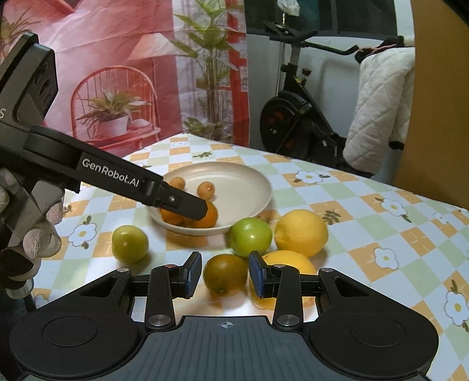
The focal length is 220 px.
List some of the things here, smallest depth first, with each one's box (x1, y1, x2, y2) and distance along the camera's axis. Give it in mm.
yellow fruit: [249, 250, 317, 310]; 177 mm
small brown round fruit: [203, 254, 248, 297]; 192 mm
yellow fruit: [274, 209, 328, 257]; 213 mm
yellow fruit: [111, 225, 149, 264]; 229 mm
green apple: [229, 217, 272, 258]; 232 mm
small brown round fruit: [160, 209, 184, 225]; 284 mm
small brown round fruit: [197, 181, 215, 200]; 333 mm
white bowl: [148, 161, 272, 236]; 361 mm
small brown round fruit: [168, 177, 186, 190]; 362 mm
white quilted jacket: [343, 47, 415, 174]; 528 mm
black exercise bike: [260, 22, 373, 178]; 1166 mm

